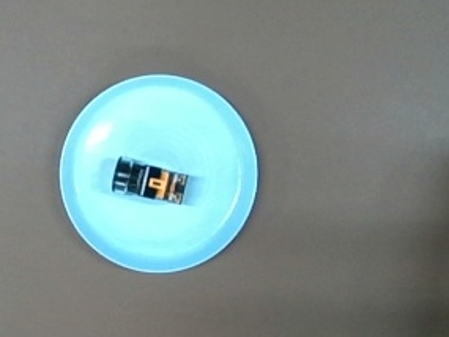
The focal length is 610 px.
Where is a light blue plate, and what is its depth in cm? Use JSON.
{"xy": [159, 120], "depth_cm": 58.3}
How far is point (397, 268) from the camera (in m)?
0.595
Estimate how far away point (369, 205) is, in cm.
59.1
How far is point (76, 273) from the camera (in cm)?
60.3
